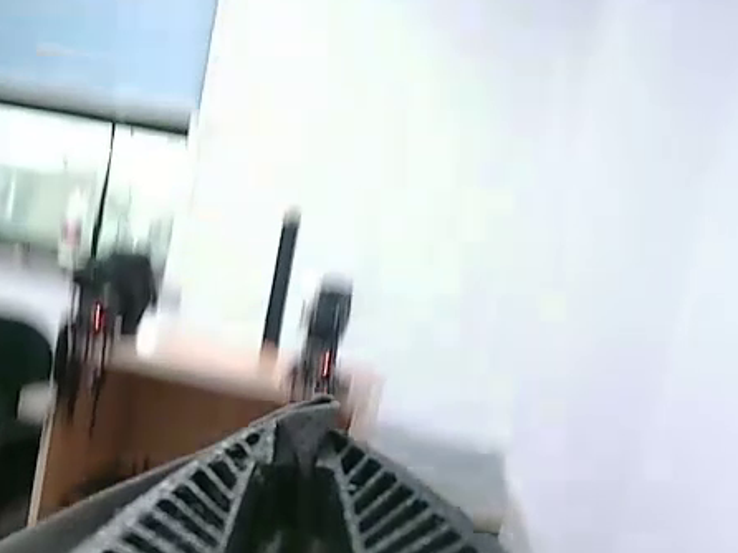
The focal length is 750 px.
The range from the camera to the spot at column 464, row 245 is 5 ft.
The distance between the lens and the spot at column 546, row 318 is 5 ft.
A straight line from the spot at column 460, row 88 to the spot at column 464, row 245 would be 1 ft long.
As far as I can tell, the spot at column 396, row 257 is 5 ft from the camera.
